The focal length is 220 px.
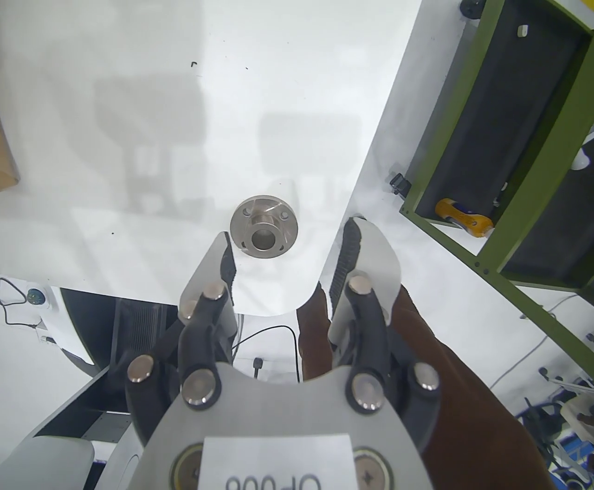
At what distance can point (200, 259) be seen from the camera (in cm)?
20.5

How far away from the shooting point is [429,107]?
27.11 inches

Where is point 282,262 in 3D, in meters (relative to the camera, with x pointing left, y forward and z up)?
(0.006, 0.211, -0.024)

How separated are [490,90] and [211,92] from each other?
82.7cm

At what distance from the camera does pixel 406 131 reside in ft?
2.367

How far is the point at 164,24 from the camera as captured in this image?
4.81 inches

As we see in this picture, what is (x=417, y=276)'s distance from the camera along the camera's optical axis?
103.5 cm

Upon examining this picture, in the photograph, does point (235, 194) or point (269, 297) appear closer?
point (235, 194)

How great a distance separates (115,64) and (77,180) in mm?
91

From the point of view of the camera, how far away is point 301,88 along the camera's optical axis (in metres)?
0.143

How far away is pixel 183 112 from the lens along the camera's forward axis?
146 millimetres

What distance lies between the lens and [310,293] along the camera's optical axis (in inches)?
9.15

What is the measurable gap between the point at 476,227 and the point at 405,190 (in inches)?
9.03

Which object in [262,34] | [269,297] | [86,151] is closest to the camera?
[262,34]

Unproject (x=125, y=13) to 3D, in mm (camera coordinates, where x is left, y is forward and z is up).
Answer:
(95, 117, 132)

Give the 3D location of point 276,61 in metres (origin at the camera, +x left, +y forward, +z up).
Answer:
(0.007, 0.135, 0.110)

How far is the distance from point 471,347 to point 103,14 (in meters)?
1.949

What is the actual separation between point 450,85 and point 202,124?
0.861 m

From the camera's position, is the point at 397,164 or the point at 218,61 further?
the point at 397,164

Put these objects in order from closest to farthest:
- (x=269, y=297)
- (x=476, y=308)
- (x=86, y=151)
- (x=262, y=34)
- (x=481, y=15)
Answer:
(x=262, y=34) → (x=86, y=151) → (x=269, y=297) → (x=481, y=15) → (x=476, y=308)

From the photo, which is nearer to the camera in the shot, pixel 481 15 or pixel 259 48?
pixel 259 48

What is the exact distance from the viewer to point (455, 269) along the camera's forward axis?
3.404 feet

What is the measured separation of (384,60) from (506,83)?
0.781 m
